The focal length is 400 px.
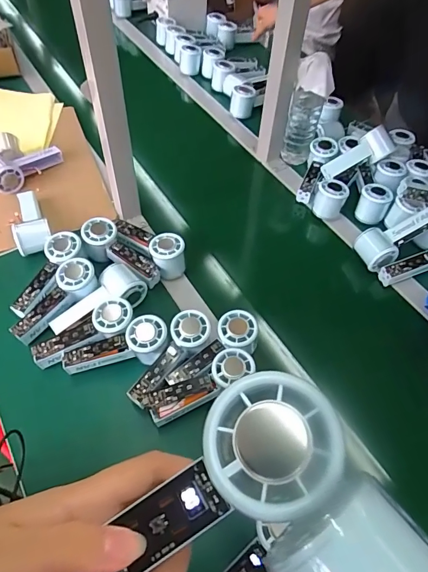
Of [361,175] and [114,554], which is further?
[361,175]

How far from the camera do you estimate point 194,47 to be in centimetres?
106.9

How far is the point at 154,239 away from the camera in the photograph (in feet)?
2.195

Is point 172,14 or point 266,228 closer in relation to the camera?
point 266,228

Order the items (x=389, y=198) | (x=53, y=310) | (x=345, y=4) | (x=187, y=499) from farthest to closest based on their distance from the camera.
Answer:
(x=345, y=4) → (x=389, y=198) → (x=53, y=310) → (x=187, y=499)

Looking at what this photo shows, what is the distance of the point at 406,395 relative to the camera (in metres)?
0.732

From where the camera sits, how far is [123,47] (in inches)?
53.09

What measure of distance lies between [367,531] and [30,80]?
1292 millimetres

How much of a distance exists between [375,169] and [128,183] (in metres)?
0.511

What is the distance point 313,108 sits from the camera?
2.611 ft

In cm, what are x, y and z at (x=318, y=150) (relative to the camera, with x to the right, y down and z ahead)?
(21.6, -28.1, 83.9)

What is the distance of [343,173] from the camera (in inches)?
31.58

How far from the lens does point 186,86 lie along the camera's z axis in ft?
3.678

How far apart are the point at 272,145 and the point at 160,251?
405 mm

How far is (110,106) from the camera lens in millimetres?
749

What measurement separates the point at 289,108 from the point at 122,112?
334 mm

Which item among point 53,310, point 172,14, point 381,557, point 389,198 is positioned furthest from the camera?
point 172,14

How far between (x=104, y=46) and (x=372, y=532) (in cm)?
75.6

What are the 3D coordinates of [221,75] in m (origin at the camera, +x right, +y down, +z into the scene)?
(0.020, -0.529, 1.018)

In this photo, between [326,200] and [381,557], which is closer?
[381,557]

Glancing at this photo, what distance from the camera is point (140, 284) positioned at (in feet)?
2.057

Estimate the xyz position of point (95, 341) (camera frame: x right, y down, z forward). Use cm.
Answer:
(-16.9, 7.9, 57.9)

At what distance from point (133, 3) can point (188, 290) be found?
1.059 m
